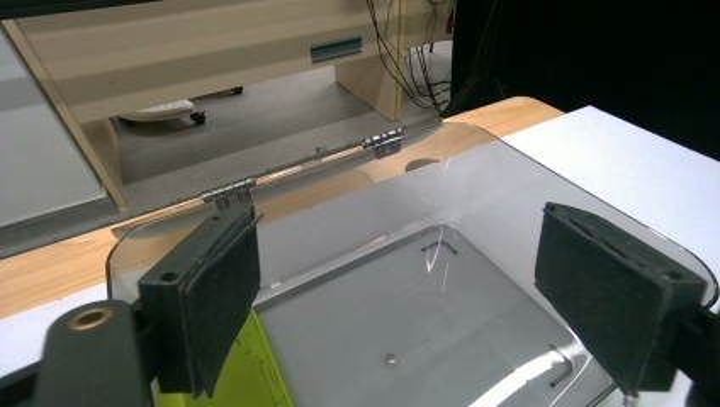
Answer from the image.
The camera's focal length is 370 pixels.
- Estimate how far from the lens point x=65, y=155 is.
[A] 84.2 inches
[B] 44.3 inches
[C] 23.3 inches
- B
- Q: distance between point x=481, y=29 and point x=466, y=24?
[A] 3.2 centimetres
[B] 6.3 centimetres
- B
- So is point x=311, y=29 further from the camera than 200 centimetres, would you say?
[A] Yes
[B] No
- B
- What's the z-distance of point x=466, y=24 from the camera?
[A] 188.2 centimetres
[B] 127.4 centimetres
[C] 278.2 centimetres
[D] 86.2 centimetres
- B
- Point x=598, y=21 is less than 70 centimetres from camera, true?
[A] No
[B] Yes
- A
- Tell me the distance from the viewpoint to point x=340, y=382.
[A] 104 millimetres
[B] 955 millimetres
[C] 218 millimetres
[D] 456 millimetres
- C
